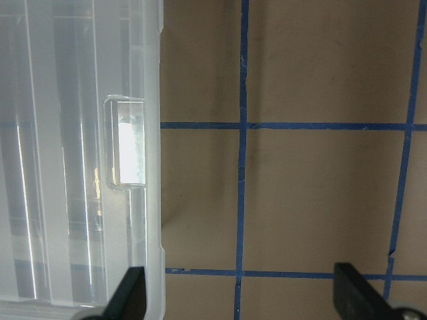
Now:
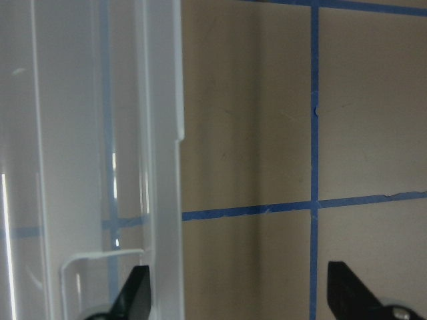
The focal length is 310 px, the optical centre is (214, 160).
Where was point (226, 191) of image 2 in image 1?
[331, 108]
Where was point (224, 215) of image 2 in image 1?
[328, 128]
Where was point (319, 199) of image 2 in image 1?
[414, 122]
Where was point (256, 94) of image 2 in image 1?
[365, 28]
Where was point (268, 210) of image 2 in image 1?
[366, 127]
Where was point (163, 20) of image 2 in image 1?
out of view
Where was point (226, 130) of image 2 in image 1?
[336, 59]
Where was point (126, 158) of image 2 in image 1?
[257, 78]
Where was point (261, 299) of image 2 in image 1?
[352, 199]
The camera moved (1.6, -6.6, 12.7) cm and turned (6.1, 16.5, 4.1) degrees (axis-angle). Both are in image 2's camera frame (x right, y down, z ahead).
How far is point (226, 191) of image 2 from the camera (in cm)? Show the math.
Match in image 1: (331, 108)
Lens distortion: small
Corrected for the turn = (331, 108) rotated by (-6.1, -16.5, -4.1) degrees = (233, 139)
Disparity in y = 139 - 191 = -52 px
Pixels from centre = 139 - 160 = -21 px
Depth = (focal length · move down - pixels from centre · move ahead) / disparity = (310 · (-6.6) - (-21) · 12.7) / (-52) = (-2046 - (-266.7)) / (-52) = -1779.3 / (-52) = 34.2 cm
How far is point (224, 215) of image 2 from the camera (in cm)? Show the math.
Match in image 1: (328, 128)
Lens distortion: small
Corrected for the turn = (328, 128) rotated by (-6.1, -16.5, -4.1) degrees = (232, 158)
Disparity in y = 158 - 215 = -57 px
Pixels from centre = 158 - 160 = -2 px
Depth = (focal length · move down - pixels from centre · move ahead) / disparity = (310 · (-6.6) - (-2) · 12.7) / (-57) = (-2046 - (-25.4)) / (-57) = -2020.6 / (-57) = 35.4 cm
